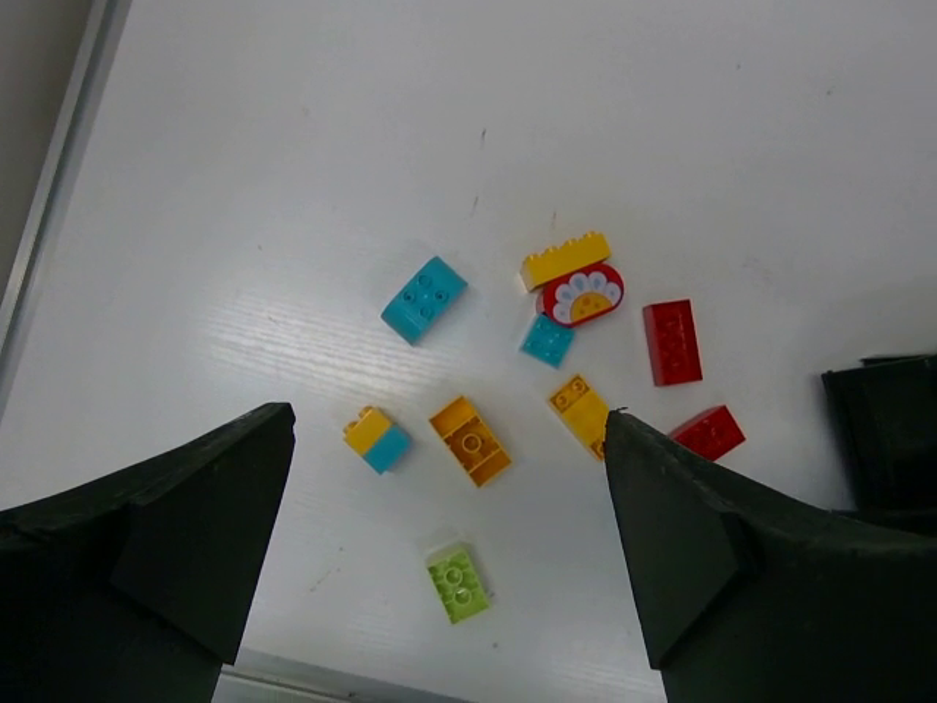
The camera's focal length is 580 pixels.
1. Where does the yellow brick at (580, 252) sit laterally compared with the fingertips? Use millimeters. Use a full sentence.
In the left-right direction, the yellow brick at (580, 252) is displaced from the claw by 87 mm right.
2. Would the gripper still be short of the yellow brick at (580, 252) after advancing 500 mm in the direction it points?
Nope.
